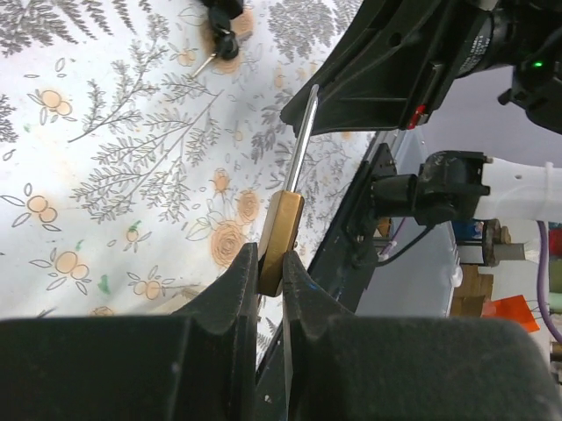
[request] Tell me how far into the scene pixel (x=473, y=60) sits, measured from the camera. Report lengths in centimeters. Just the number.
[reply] 23.1
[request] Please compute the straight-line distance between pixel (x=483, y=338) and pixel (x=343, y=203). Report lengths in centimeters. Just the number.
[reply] 43.1
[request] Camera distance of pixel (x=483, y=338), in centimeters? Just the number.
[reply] 3.3
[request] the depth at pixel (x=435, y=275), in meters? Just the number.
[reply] 0.782
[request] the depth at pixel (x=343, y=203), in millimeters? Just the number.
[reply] 457
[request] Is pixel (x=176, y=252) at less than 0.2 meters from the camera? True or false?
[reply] false
